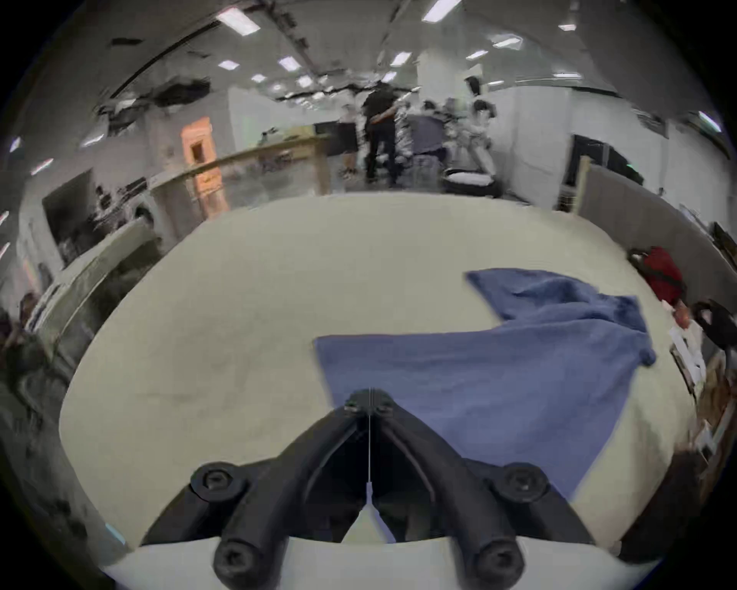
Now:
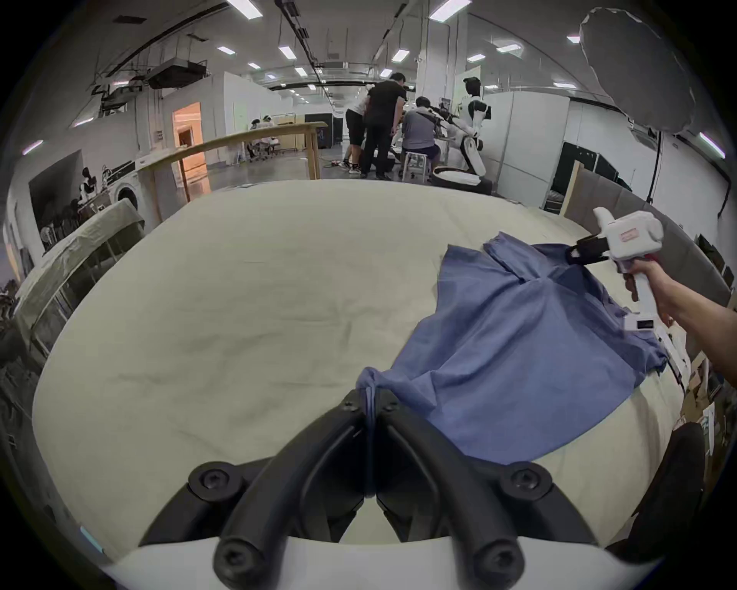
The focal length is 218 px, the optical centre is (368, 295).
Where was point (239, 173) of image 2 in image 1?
[253, 183]
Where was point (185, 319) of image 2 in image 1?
[204, 345]
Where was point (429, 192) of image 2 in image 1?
[437, 201]
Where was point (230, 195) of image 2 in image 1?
[242, 214]
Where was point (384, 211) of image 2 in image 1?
[391, 227]
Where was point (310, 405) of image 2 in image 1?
[315, 425]
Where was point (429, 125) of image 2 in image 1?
[434, 128]
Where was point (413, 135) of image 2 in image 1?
[420, 138]
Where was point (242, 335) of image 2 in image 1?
[256, 361]
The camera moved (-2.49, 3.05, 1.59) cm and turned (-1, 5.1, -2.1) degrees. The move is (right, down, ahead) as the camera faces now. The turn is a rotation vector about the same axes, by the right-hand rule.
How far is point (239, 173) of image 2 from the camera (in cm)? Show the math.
Match in image 1: (253, 183)
Lens distortion: too large to triangulate
Depth by eye: about 392.9 cm
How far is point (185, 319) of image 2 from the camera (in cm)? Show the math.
Match in image 1: (204, 345)
Lens distortion: too large to triangulate
Depth by eye: about 23.7 cm
